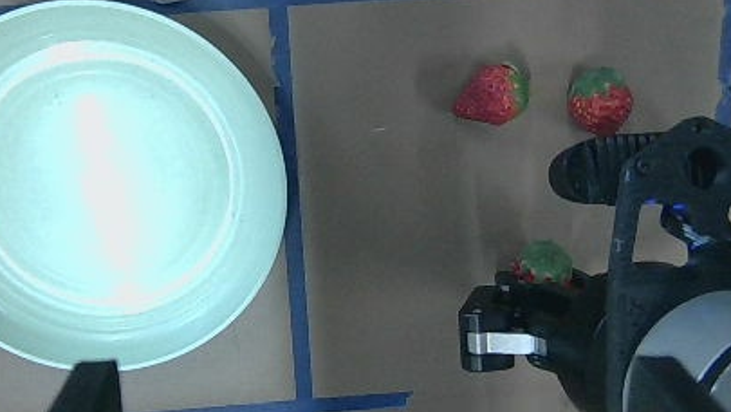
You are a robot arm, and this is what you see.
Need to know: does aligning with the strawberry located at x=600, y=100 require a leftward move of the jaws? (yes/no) no
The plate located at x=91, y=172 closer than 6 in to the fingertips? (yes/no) no
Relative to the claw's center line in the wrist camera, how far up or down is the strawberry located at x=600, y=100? up by 0.9 in
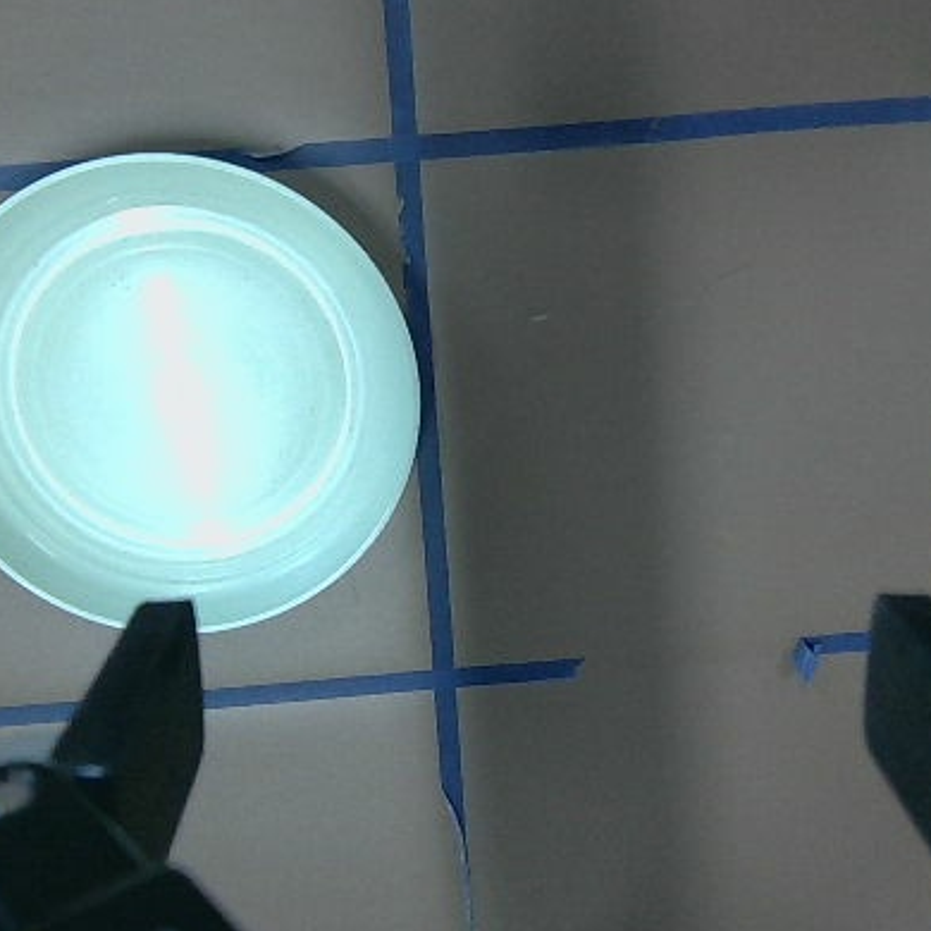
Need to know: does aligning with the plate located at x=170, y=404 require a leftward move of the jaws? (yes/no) yes
